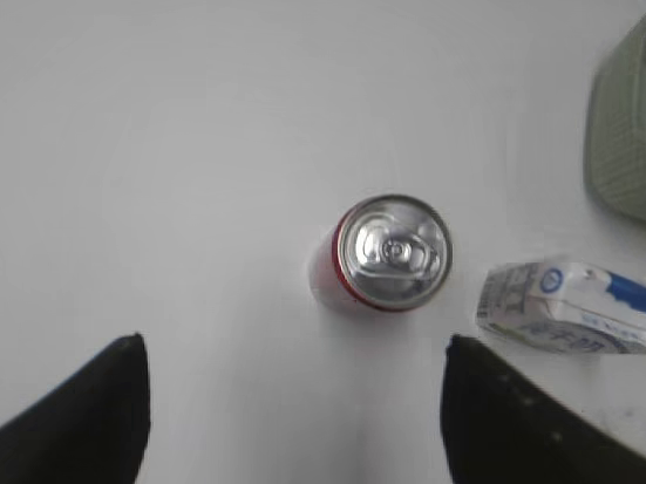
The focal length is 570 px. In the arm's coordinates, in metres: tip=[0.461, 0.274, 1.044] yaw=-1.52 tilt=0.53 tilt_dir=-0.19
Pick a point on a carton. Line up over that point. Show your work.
Carton: pixel (563, 309)
Going straight down, the gripper lands at: (233, 338)
Error right in the image ≈ 0.160 m
Error up in the image ≈ 0.019 m
Image right, in the arm's axes = (cos(yaw), sin(yaw)) = (cos(-1.52), sin(-1.52)) = (0.051, -0.999)
Image up, in the arm's axes = (-sin(yaw), cos(yaw)) = (0.999, 0.051)
Move = error right × image right + error up × image up = 0.160 × (0.051, -0.999) + 0.019 × (0.999, 0.051) = (0.027, -0.159) m
New position = tip + move = (0.461, 0.274) + (0.027, -0.159) = (0.488, 0.115) m
Length of the move = √(0.027² + (-0.159)²) = 0.161 m
Lined up already (within 0.02 m)? 0.161 ≥ 0.02, so no
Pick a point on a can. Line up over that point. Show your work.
Can: pixel (389, 253)
Going straight down, the gripper lands at: (233, 338)
Error right in the image ≈ 0.061 m
Error up in the image ≈ 0.042 m
Image right, in the arm's axes = (cos(yaw), sin(yaw)) = (cos(-1.52), sin(-1.52)) = (0.051, -0.999)
Image up, in the arm's axes = (-sin(yaw), cos(yaw)) = (0.999, 0.051)
Move = error right × image right + error up × image up = 0.061 × (0.051, -0.999) + 0.042 × (0.999, 0.051) = (0.045, -0.059) m
New position = tip + move = (0.461, 0.274) + (0.045, -0.059) = (0.506, 0.215) m
Length of the move = √(0.045² + (-0.059)²) = 0.074 m
Lined up already (within 0.02 m)? 0.074 ≥ 0.02, so no
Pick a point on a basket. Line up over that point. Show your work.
Basket: pixel (624, 140)
Going straight down, the gripper lands at: (233, 338)
Error right in the image ≈ 0.248 m
Error up in the image ≈ 0.132 m
Image right, in the arm's axes = (cos(yaw), sin(yaw)) = (cos(-1.52), sin(-1.52)) = (0.051, -0.999)
Image up, in the arm's axes = (-sin(yaw), cos(yaw)) = (0.999, 0.051)
Move = error right × image right + error up × image up = 0.248 × (0.051, -0.999) + 0.132 × (0.999, 0.051) = (0.145, -0.241) m
New position = tip + move = (0.461, 0.274) + (0.145, -0.241) = (0.606, 0.033) m
Length of the move = √(0.145² + (-0.241)²) = 0.281 m
Lined up already (within 0.02 m)? 0.281 ≥ 0.02, so no
